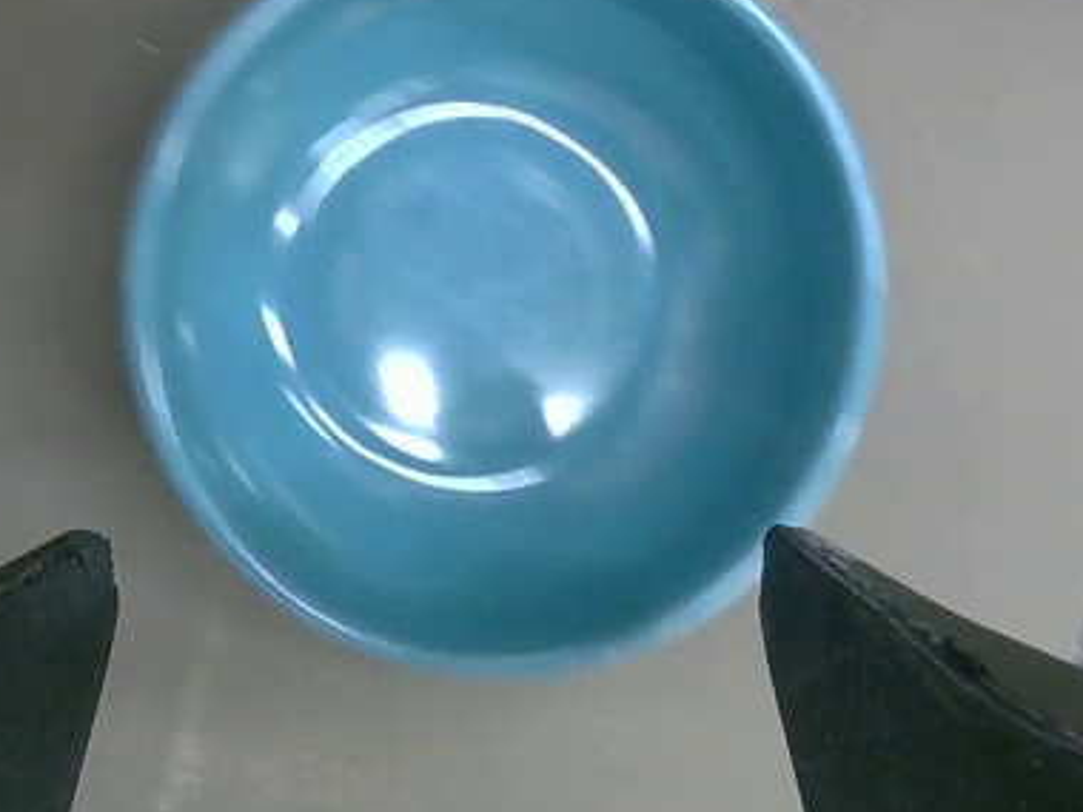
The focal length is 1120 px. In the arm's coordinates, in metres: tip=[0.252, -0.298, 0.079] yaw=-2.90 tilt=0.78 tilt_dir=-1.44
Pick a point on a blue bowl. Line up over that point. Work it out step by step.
Blue bowl: at (508, 269)
Going straight down, the gripper lands at: (405, 496)
Error right in the picture: about 0.019 m
Error up in the picture: about 0.041 m
Picture right, in the arm's axes = (cos(yaw), sin(yaw)) = (cos(-2.90), sin(-2.90)) = (-0.971, -0.239)
Picture up, in the arm's axes = (-sin(yaw), cos(yaw)) = (0.239, -0.971)
Move = error right * picture right + error up * picture up = 0.019 * (-0.971, -0.239) + 0.041 * (0.239, -0.971) = (-0.009, -0.044) m
Target = tip + move = (0.252, -0.298) + (-0.009, -0.044) = (0.243, -0.342) m
Distance to move = sqrt((-0.009)^2 + (-0.044)^2) = 0.045 m
Lined up before the move (within 0.02 m)? 0.045 >= 0.02, so no
